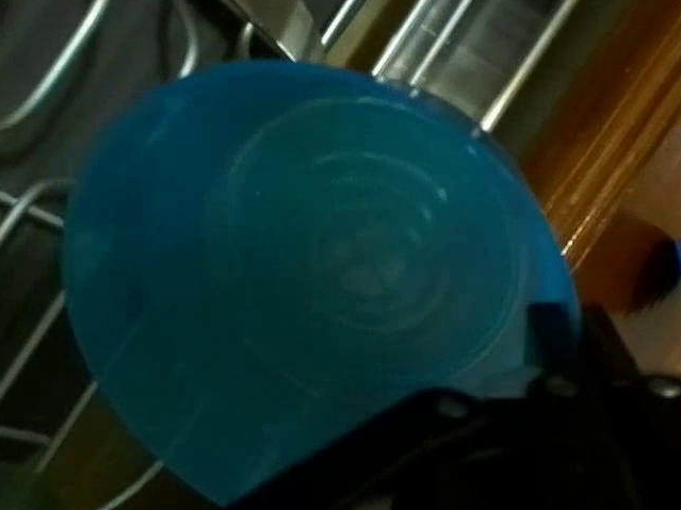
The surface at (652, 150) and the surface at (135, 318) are 18.8 centimetres apart.
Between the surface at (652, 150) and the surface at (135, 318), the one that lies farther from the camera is the surface at (652, 150).
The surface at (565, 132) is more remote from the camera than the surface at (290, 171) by 8.3 centimetres.
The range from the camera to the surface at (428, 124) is 17.3 centimetres.
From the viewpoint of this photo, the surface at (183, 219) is 20.1 centimetres away.
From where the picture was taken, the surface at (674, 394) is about 12.1 centimetres away.
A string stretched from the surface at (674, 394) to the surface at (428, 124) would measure 8.1 centimetres.
